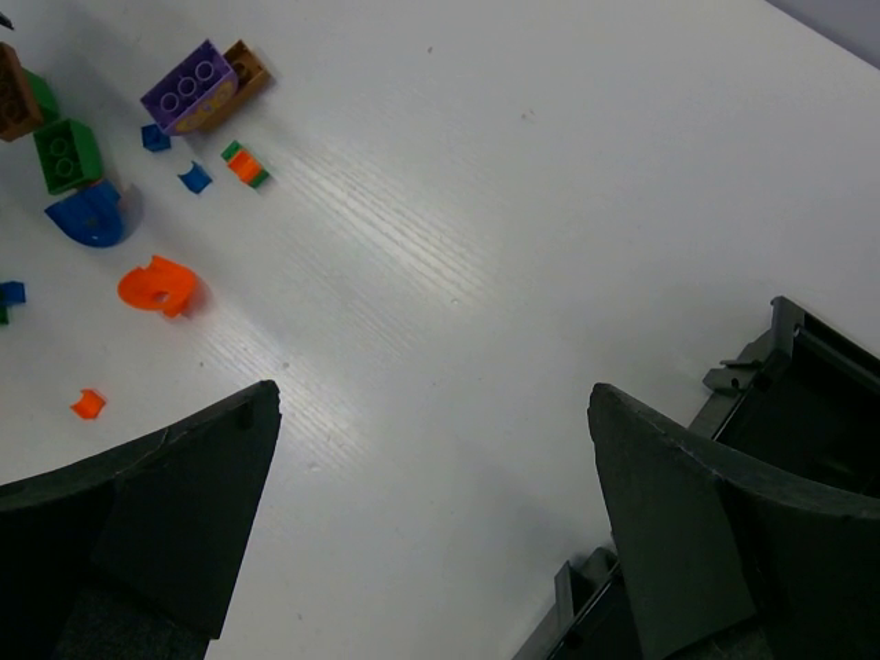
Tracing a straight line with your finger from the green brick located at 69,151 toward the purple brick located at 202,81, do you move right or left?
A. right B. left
A.
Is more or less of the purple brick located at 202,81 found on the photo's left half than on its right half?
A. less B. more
B.
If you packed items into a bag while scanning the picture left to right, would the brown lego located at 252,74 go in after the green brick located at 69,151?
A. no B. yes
B.
